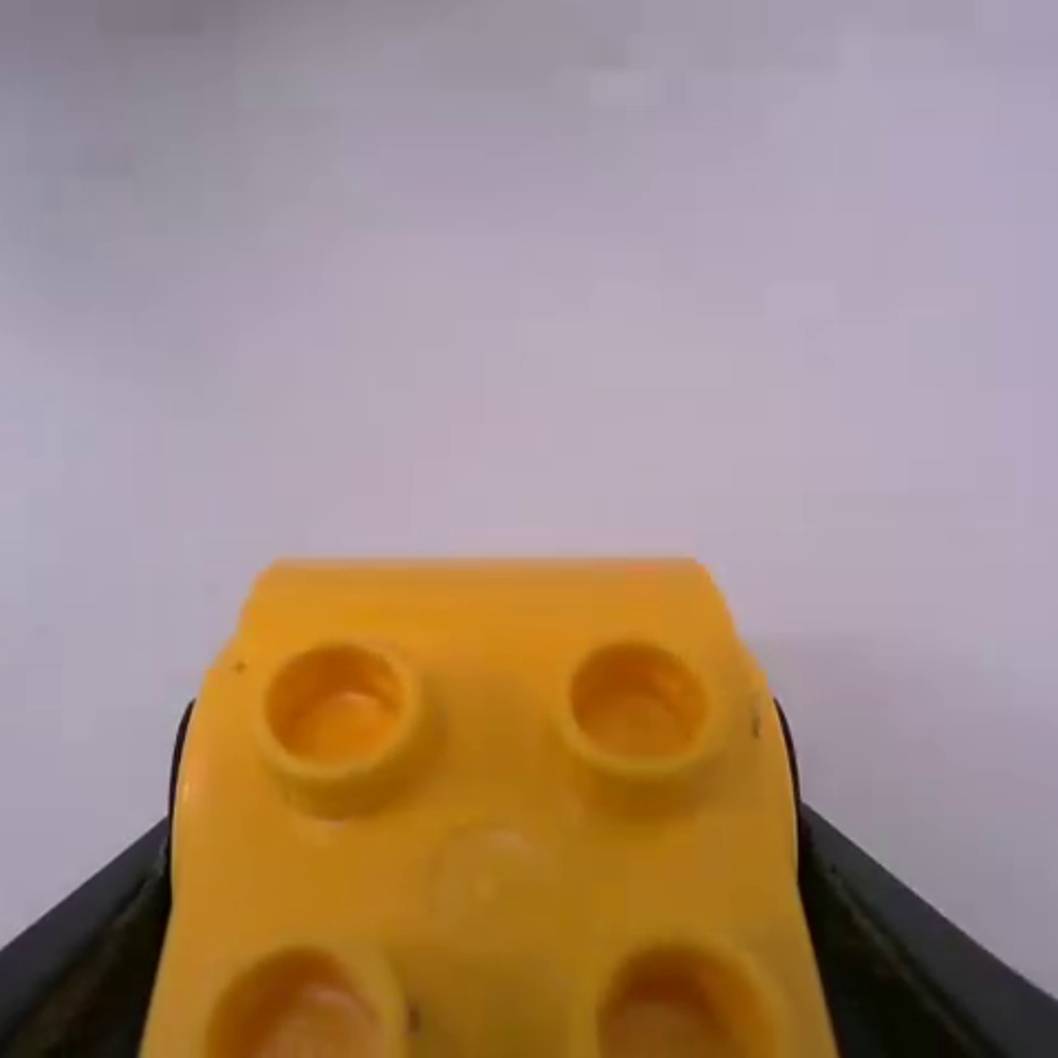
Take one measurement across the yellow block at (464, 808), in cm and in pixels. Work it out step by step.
Real span ~ 5.3 cm
Edge pixels: (175, 808), (794, 808)
Span in the image = 794 - 175 = 619 px
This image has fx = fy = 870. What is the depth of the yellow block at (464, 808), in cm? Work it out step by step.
Distance from the camera = focal length * real span / span in the image = 870 * 5.3 / 619 = 7.4 cm
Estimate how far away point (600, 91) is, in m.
0.193
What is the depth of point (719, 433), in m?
0.140
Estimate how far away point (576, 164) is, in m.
0.180
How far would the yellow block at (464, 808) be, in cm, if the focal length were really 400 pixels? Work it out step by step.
Distance from the camera = focal length * real span / span in the image = 400 * 5.3 / 619 = 3.4 cm
